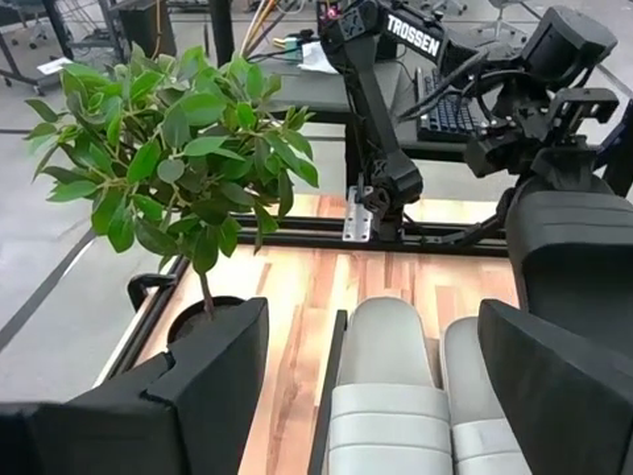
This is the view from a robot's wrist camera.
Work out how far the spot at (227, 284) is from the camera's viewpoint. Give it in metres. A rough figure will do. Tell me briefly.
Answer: 0.77 metres or so.
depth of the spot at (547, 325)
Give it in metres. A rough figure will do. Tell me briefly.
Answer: Somewhere near 0.09 metres.
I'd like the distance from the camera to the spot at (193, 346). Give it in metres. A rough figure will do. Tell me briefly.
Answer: Somewhere near 0.08 metres.
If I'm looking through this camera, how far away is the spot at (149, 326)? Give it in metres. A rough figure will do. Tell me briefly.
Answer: It's about 0.69 metres away.
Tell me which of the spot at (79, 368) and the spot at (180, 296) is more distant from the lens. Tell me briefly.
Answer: That's the spot at (79, 368).
